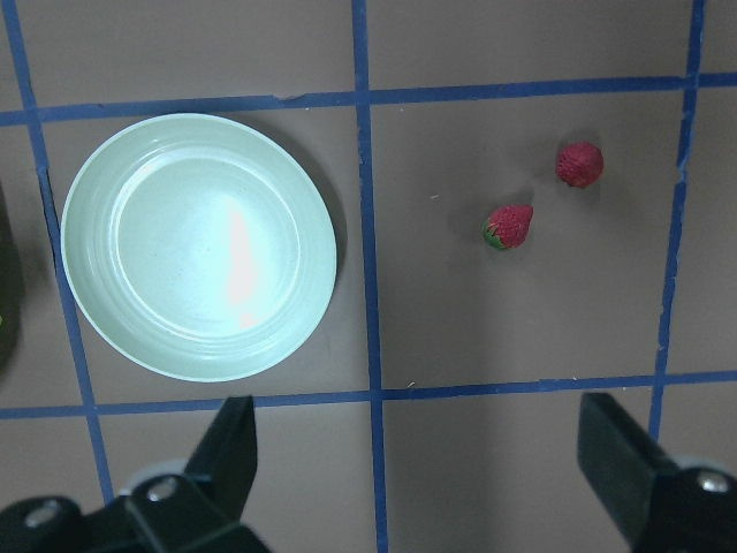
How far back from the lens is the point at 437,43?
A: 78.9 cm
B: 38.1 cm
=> B: 38.1 cm
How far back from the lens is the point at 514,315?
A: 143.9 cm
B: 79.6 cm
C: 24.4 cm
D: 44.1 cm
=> D: 44.1 cm
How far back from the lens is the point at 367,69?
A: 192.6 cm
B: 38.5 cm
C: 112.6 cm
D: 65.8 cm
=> B: 38.5 cm
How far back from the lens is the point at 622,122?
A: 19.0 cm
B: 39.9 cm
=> B: 39.9 cm
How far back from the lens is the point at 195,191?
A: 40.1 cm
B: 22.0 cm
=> A: 40.1 cm
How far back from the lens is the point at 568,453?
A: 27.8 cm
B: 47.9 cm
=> B: 47.9 cm
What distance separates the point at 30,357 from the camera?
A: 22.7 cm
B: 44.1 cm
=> B: 44.1 cm
